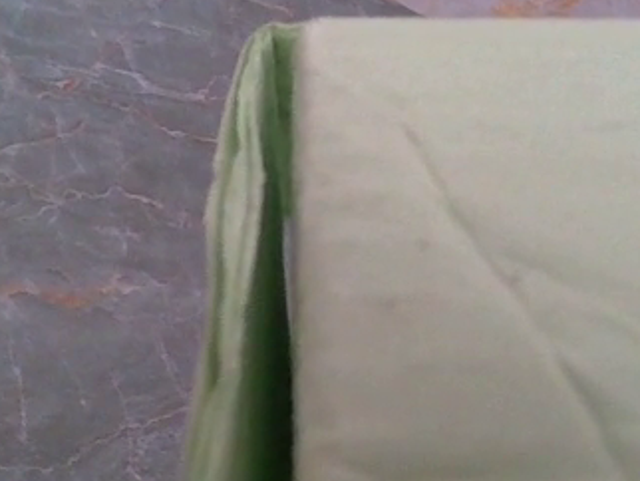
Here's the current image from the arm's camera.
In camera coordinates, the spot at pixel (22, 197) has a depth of 248 millimetres.
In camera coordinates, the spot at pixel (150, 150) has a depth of 287 millimetres.
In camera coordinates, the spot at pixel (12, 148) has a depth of 257 millimetres.
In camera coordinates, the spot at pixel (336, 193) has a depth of 43 millimetres.
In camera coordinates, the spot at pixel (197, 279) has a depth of 265 millimetres.
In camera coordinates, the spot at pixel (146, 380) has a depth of 233 millimetres.
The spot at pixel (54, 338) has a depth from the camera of 226 millimetres.
